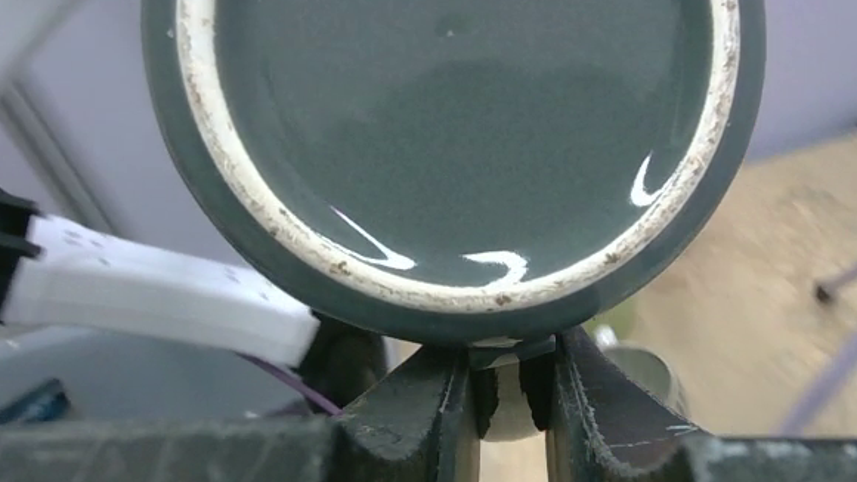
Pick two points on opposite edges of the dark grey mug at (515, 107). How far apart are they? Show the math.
Physical size: about 7.9 cm
Edge pixels: (155, 107), (755, 107)
Size in the image = 755 - 155 = 600 px
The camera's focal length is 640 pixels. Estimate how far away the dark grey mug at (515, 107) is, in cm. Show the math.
Distance from the camera = focal length * physical size / size in the image = 640 * 7.9 / 600 = 8.4 cm
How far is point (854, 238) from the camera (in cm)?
69.6
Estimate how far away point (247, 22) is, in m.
0.08
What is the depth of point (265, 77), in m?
0.08
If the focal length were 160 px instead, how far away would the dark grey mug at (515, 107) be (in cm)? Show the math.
Distance from the camera = focal length * physical size / size in the image = 160 * 7.9 / 600 = 2.1 cm
